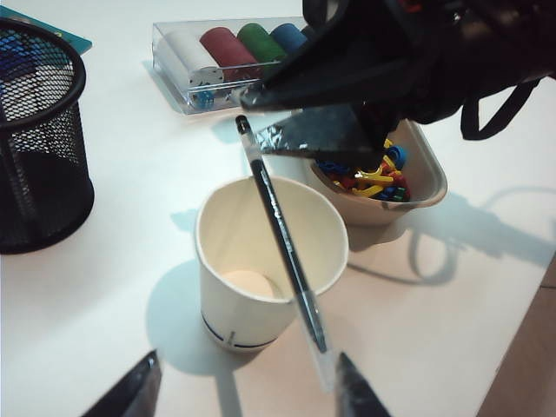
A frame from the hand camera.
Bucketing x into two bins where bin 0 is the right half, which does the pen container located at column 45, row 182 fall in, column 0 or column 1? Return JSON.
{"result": "column 1"}
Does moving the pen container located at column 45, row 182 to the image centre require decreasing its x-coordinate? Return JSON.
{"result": "no"}
